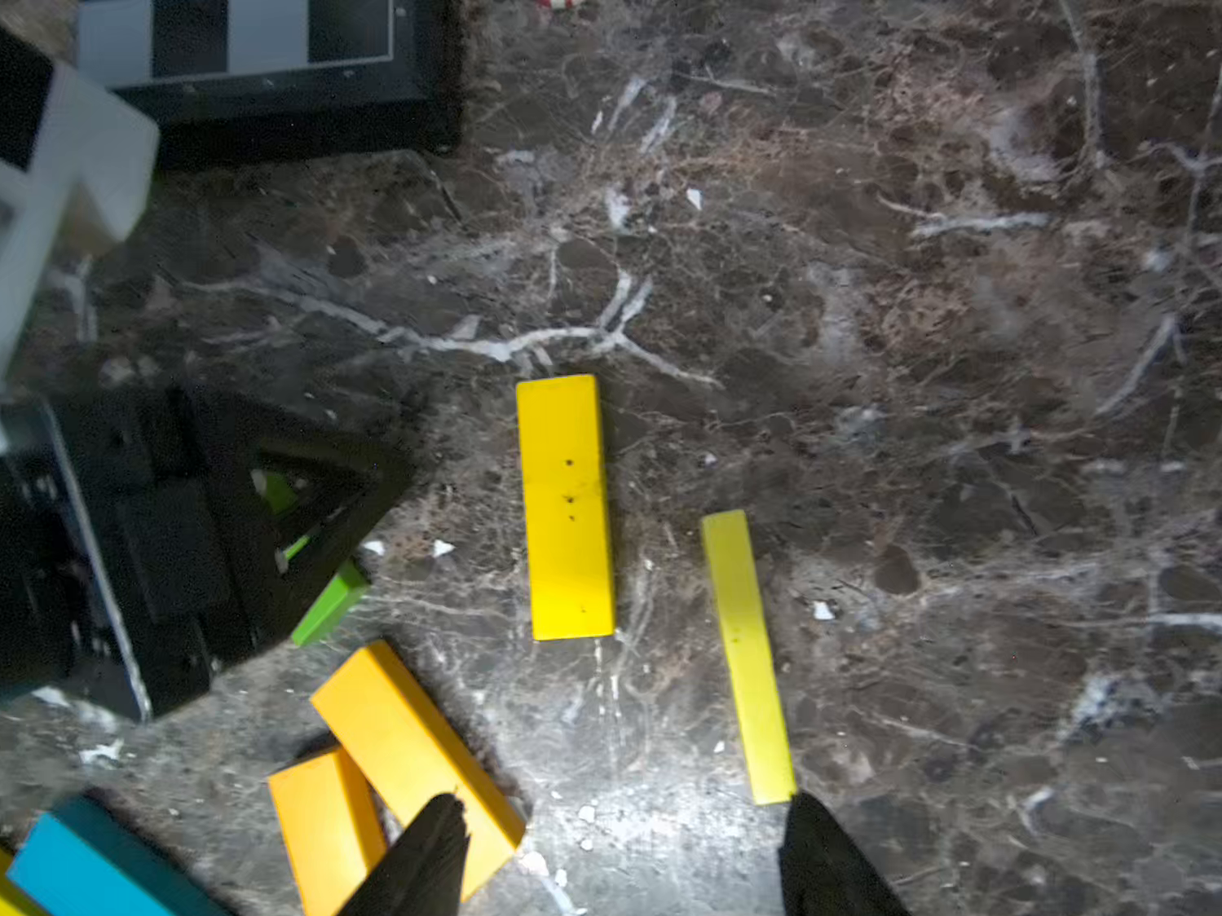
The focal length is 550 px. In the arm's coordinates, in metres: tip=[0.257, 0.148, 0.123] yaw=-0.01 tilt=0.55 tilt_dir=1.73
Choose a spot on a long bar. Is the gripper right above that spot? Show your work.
Long bar: pixel (566, 508)
Where the gripper would land: (653, 664)
Gap right in the image ≈ -0.031 m
Gap up in the image ≈ 0.055 m
Image right, in the arm's axes = (cos(yaw), sin(yaw)) = (cos(-0.01), sin(-0.01)) = (1.000, -0.010)
Image up, in the arm's axes = (-sin(yaw), cos(yaw)) = (0.010, 1.000)
Move = gap right · image right + gap up · image up = -0.031 · (1.000, -0.010) + 0.055 · (0.010, 1.000) = (-0.030, 0.055) m
Target = tip + move = (0.257, 0.148) + (-0.030, 0.055) = (0.227, 0.203) m
Length of the move = √((-0.030)² + 0.055²) = 0.063 m
Lined up (within 0.02 m)? 0.063 ≥ 0.02, so no
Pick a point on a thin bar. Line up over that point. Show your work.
Thin bar: pixel (748, 655)
Where the gripper would land: (653, 664)
Gap right in the image ≈ 0.036 m
Gap up in the image ≈ 0.004 m
Image right, in the arm's axes = (cos(yaw), sin(yaw)) = (cos(-0.01), sin(-0.01)) = (1.000, -0.010)
Image up, in the arm's axes = (-sin(yaw), cos(yaw)) = (0.010, 1.000)
Move = gap right · image right + gap up · image up = 0.036 · (1.000, -0.010) + 0.004 · (0.010, 1.000) = (0.036, 0.004) m
Target = tip + move = (0.257, 0.148) + (0.036, 0.004) = (0.293, 0.152) m
Length of the move = √(0.036² + 0.004²) = 0.036 m
Already lined up (within 0.02 m)? 0.036 ≥ 0.02, so no
